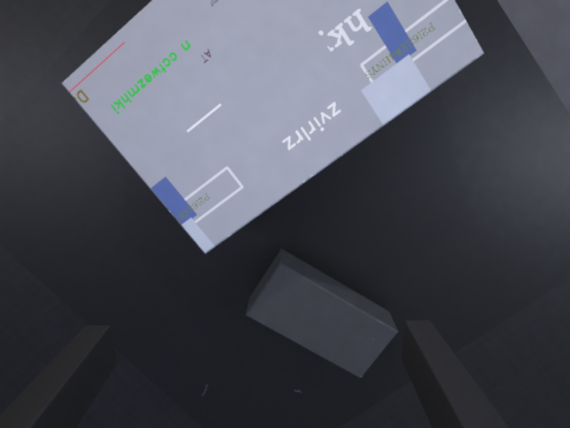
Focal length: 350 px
What's the z-distance of the box at (260, 94) from the camera (millimeters)? Answer in JSON.
Answer: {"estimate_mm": 165}
What's the z-distance of the block at (321, 314) from the camera (millimeters)? Answer in JSON.
Answer: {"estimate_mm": 229}
What's the z-distance of the spot at (255, 390) from the camera (millimeters)? Answer in JSON.
Answer: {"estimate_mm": 278}
What's the z-distance of the spot at (51, 144) from the camera (millimeters)? Answer in JSON.
Answer: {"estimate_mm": 231}
What's the z-distance of the spot at (157, 220) from the camera (millimeters)? Answer in JSON.
Answer: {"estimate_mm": 243}
What's the z-distance of the spot at (0, 320) from the camera (millimeters)? Answer in JSON.
Answer: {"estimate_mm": 267}
